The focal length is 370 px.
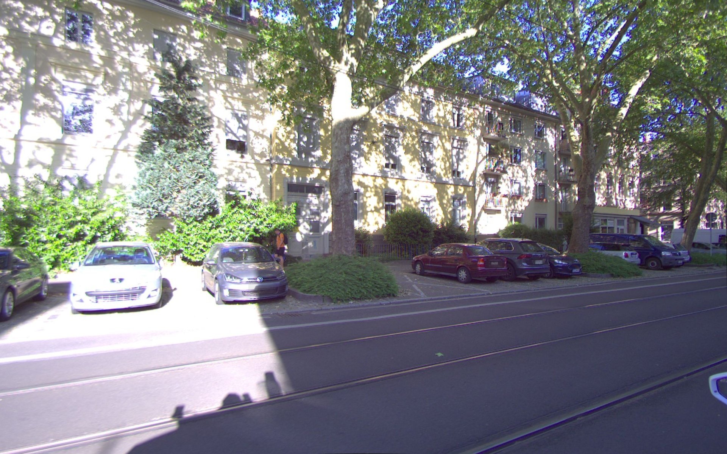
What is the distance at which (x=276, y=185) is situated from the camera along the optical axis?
20.8 m

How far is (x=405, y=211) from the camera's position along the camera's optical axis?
2236 cm

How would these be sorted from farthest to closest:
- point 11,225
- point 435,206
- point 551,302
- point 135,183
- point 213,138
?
point 435,206 > point 213,138 > point 135,183 > point 11,225 > point 551,302

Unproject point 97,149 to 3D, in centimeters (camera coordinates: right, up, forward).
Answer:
(-1240, 357, 1716)

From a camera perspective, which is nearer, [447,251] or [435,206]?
[447,251]

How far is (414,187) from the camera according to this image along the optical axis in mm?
26818

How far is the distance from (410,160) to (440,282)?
15162mm

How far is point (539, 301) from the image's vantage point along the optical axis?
8.91m

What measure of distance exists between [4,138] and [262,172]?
35.3ft

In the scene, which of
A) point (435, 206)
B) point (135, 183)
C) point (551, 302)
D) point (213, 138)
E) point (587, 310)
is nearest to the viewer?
point (587, 310)

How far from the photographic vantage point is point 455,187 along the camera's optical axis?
28845mm

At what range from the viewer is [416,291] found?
1105 cm

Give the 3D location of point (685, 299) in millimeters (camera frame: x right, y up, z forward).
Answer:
(7569, -1584, 8844)

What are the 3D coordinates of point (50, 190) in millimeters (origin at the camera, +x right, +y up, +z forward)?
(-12107, 1436, 14277)

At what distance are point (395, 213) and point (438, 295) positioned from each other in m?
12.1

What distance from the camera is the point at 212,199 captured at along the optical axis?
53.0 feet

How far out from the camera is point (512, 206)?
32.4 metres

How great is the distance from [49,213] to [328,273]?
1072 cm

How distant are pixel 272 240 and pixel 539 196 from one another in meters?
25.5

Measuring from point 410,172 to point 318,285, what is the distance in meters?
18.1

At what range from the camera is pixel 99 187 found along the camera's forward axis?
1720 cm

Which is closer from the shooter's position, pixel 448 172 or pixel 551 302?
pixel 551 302

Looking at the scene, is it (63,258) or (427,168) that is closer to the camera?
(63,258)
